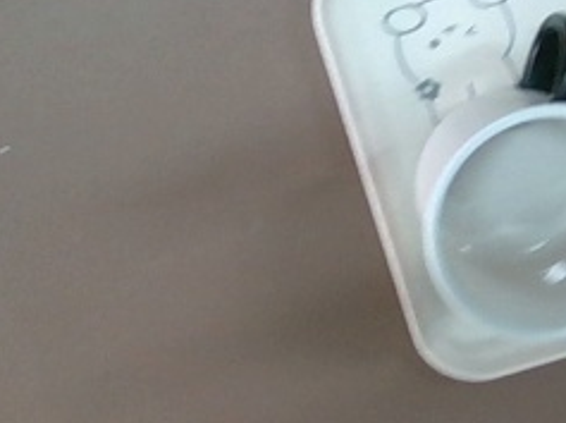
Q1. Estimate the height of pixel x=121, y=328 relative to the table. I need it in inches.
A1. 0.0 in

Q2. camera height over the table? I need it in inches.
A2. 17.0 in

